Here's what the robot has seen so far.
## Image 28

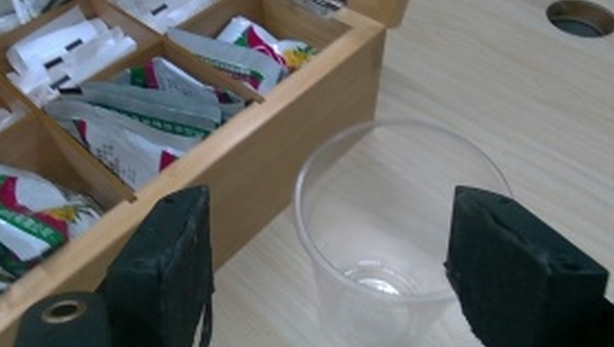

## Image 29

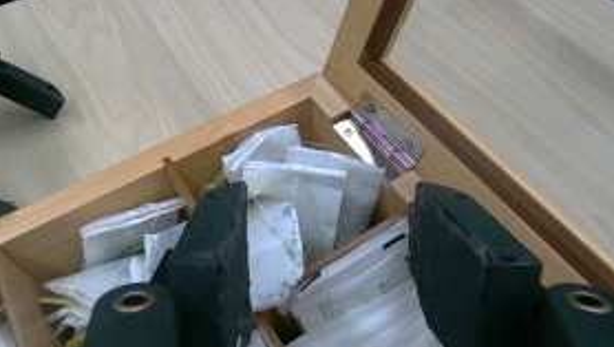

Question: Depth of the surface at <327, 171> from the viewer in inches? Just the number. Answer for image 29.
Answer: 7.4

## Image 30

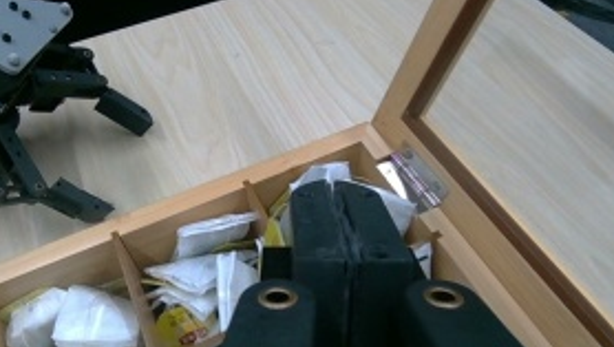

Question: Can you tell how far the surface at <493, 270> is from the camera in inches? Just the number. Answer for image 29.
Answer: 2.8

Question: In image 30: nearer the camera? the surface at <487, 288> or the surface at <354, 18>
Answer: surface at <487, 288>

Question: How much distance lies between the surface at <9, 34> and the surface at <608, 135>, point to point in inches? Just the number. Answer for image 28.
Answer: 13.7

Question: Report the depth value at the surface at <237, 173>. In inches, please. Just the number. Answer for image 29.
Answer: 7.4

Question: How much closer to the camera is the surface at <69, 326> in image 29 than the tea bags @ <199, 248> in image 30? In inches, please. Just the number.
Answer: 2.7

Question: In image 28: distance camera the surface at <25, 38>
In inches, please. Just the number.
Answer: 10.0

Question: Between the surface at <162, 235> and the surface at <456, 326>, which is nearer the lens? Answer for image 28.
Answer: surface at <162, 235>

